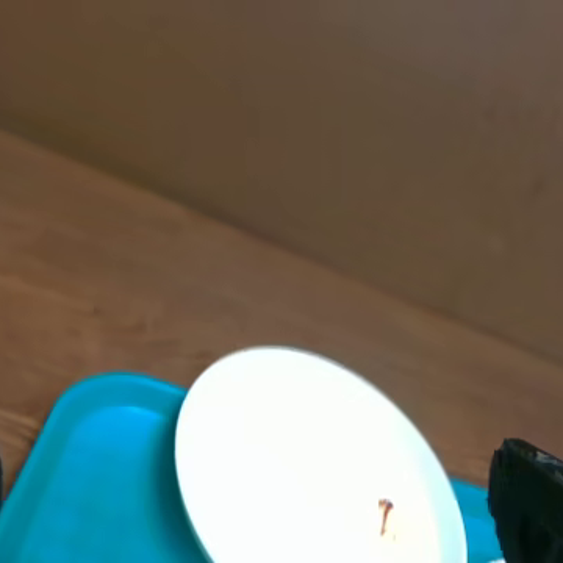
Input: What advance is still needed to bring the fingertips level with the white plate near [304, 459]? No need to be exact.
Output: It's 18 cm.
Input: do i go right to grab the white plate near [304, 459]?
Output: yes
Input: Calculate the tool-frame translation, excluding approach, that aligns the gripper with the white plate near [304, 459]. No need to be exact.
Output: Move the gripper 4 cm right and 18 cm down.
